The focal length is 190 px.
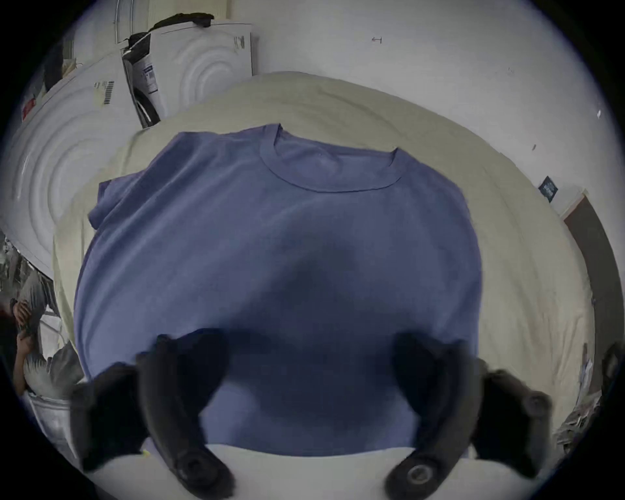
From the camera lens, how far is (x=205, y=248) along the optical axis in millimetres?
139

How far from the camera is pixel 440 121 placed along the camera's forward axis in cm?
43.3

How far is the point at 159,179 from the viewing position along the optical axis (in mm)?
160

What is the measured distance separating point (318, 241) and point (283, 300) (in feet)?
0.199

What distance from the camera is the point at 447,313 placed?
0.141 m

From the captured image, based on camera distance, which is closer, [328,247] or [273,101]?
[328,247]

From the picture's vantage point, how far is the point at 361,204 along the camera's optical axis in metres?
0.162

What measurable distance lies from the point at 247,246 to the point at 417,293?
160 mm

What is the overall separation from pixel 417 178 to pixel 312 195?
12.5 centimetres

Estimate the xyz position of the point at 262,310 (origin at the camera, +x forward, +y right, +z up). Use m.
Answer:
(0.136, -0.040, -0.047)

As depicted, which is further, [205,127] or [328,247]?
[205,127]

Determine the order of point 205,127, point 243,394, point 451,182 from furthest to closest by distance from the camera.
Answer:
1. point 205,127
2. point 451,182
3. point 243,394

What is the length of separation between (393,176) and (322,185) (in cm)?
8.4

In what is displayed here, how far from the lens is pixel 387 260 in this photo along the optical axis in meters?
0.155

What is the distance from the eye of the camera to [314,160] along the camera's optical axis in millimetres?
183

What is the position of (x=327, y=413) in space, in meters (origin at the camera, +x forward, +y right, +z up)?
(0.108, 0.011, -0.128)

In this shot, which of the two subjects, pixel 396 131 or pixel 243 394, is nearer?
pixel 243 394

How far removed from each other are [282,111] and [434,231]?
1.054 ft

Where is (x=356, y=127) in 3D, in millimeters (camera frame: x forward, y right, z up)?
(253, 71, 201)

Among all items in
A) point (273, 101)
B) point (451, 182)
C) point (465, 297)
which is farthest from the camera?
point (273, 101)

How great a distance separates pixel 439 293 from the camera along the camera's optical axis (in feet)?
0.489

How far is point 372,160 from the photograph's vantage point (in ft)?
0.625
